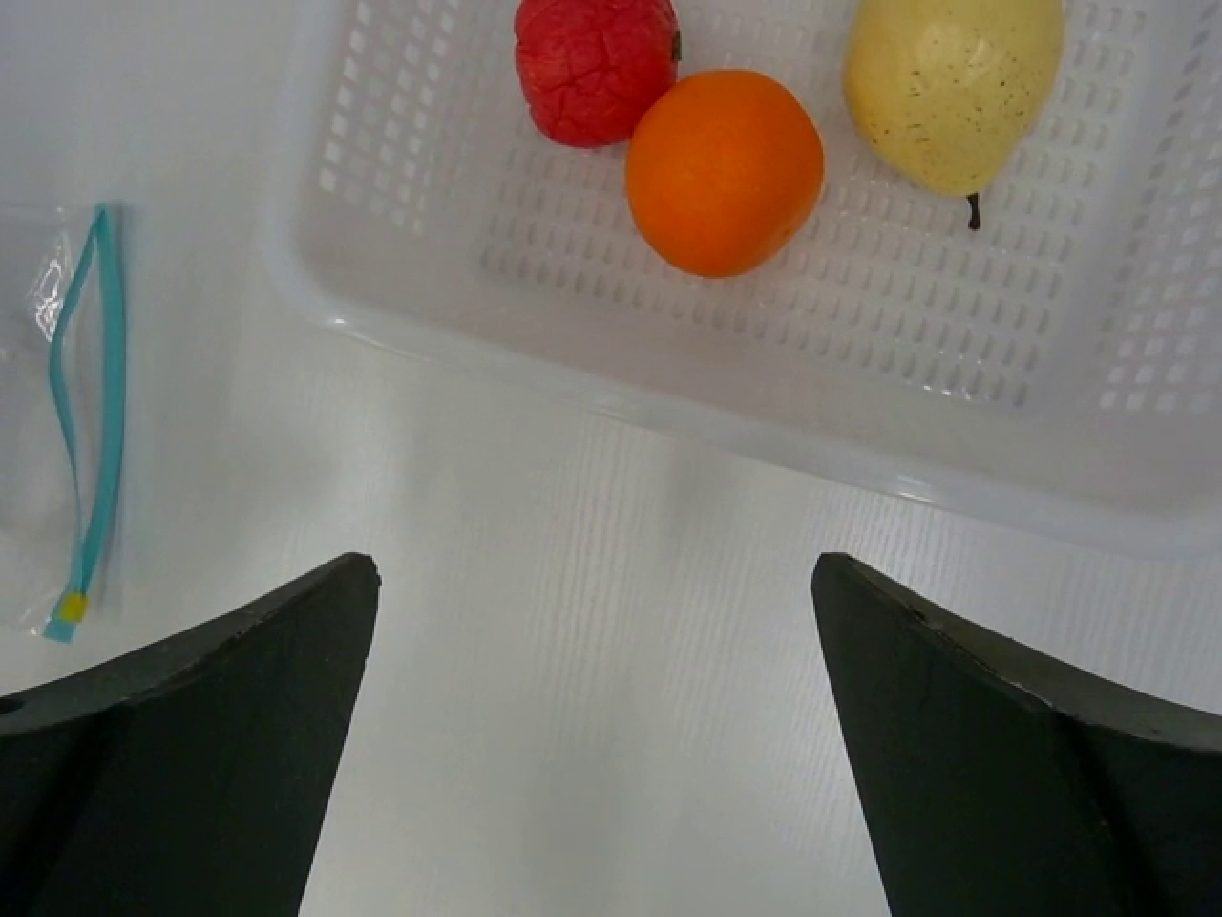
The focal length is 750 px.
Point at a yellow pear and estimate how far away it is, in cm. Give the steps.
Pixel: (951, 77)
Edges: (846, 101), (1047, 101)
Apparent size = 1047 - 846 = 201 px
True size ≈ 7.0 cm
Distance from the camera = focal length × true size / apparent size = 750 × 7.0 / 201 = 26.1 cm
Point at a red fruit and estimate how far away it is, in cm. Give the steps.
Pixel: (598, 65)
Edges: (518, 74), (674, 74)
Apparent size = 674 - 518 = 156 px
True size ≈ 6.2 cm
Distance from the camera = focal length × true size / apparent size = 750 × 6.2 / 156 = 29.8 cm
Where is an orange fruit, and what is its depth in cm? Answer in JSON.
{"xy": [728, 174], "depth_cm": 26.7}
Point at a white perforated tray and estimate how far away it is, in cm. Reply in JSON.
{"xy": [1070, 327], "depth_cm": 31.3}
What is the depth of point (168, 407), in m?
0.392
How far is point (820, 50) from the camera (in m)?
0.327
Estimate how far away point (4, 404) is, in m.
0.409
